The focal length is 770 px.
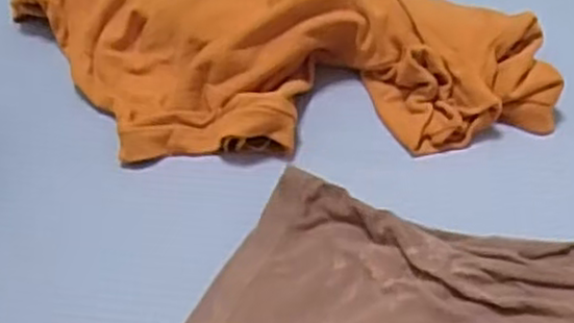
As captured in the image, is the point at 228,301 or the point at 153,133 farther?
the point at 153,133

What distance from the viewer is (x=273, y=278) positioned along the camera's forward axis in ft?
1.455

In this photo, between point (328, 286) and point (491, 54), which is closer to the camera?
point (328, 286)

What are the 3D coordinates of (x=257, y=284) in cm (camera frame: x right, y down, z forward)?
(-1.7, 7.0, 44.1)

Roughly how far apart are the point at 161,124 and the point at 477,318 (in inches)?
9.83

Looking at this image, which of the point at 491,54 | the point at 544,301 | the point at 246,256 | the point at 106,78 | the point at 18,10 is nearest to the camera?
the point at 544,301

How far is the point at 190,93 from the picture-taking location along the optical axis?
54.6cm

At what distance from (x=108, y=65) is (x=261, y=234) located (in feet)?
0.684

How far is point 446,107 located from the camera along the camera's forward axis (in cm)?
51.5

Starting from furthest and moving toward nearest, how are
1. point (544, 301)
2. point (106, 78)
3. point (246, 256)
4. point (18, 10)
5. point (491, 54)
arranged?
point (18, 10) → point (106, 78) → point (491, 54) → point (246, 256) → point (544, 301)

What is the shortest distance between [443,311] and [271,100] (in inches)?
7.28

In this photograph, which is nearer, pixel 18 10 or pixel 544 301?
pixel 544 301

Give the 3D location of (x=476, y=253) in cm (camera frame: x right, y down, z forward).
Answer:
(10.6, 5.2, 42.7)

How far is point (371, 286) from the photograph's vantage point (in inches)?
17.13

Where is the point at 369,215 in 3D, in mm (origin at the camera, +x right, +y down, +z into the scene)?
(48, 31, 449)

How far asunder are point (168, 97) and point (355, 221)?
0.576 ft

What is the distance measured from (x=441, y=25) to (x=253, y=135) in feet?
0.495

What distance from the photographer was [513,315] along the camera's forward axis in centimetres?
40.8

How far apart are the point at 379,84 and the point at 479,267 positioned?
171 millimetres

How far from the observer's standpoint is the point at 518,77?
502 millimetres

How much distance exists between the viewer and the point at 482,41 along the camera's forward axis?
512 mm

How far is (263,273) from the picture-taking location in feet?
1.465

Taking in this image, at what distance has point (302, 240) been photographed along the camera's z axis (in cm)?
45.7
